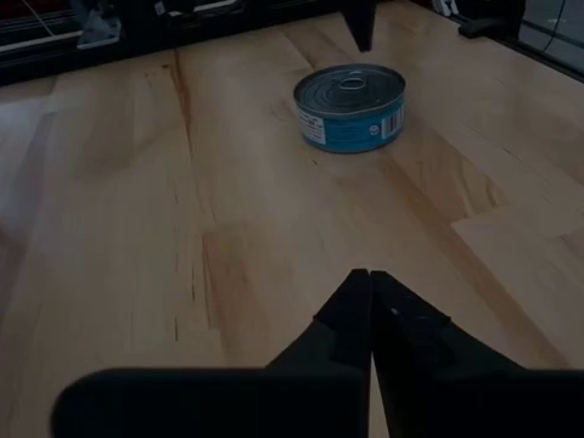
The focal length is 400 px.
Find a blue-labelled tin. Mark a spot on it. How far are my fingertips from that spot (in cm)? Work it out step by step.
Where the fingertips would meet: pixel (376, 291), depth ≈ 11.0 cm
Blue-labelled tin: pixel (349, 96), depth ≈ 29.1 cm
Ahead = object depth − fingertip depth = 29.1 − 11.0 = 18.1 cm
Right of the fingertips ≈ -0.2 cm
Down from the fingertips ≈ -11.2 cm
Total distance = √(ahead² + right² + down²) = √(18.1² + (-0.2)² + (-11.2)²) = 21.3 cm
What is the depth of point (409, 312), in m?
0.08
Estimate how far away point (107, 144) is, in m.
0.34
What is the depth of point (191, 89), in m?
0.40
